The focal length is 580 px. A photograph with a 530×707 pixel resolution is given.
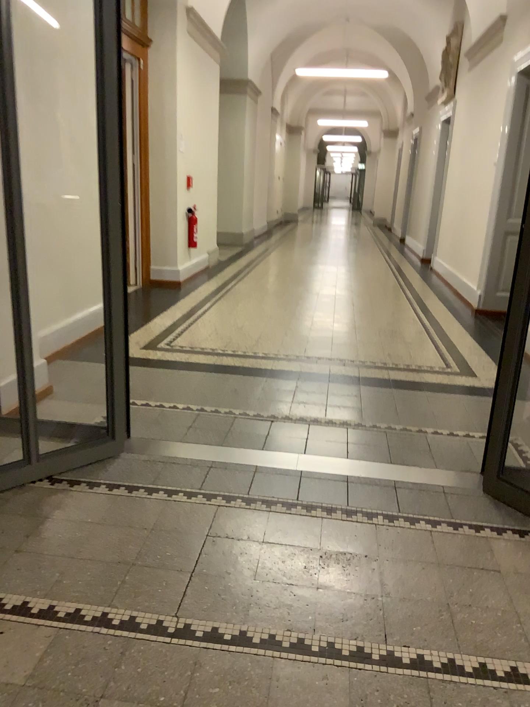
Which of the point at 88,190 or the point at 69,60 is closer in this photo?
the point at 69,60

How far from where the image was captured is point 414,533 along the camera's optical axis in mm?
2158

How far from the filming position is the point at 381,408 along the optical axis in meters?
3.40

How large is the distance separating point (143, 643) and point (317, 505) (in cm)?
93

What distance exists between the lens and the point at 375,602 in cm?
178

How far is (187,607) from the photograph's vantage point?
1.73m

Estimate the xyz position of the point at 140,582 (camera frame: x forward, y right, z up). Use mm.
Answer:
(1823, -384, -738)

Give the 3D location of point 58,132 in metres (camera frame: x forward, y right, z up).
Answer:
(3.83, -1.35, 1.39)

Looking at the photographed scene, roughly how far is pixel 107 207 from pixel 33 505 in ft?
3.94

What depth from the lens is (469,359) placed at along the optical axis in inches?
177

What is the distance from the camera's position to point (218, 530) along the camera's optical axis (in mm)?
2121

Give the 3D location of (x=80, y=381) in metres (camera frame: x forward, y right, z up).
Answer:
(3.28, -1.03, -0.20)

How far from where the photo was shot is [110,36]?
393 cm

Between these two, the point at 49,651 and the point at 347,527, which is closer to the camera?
the point at 49,651

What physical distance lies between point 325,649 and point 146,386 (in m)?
2.26

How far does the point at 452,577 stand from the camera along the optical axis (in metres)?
1.92

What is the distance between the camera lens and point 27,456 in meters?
2.45

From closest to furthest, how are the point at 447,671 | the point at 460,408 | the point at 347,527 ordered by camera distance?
the point at 447,671, the point at 347,527, the point at 460,408

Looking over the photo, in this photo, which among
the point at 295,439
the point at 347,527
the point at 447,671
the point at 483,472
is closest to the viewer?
the point at 447,671

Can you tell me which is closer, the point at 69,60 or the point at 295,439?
the point at 295,439

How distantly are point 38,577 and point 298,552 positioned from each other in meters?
0.84

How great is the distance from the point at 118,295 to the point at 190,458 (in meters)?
0.80

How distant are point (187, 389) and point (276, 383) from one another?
572mm
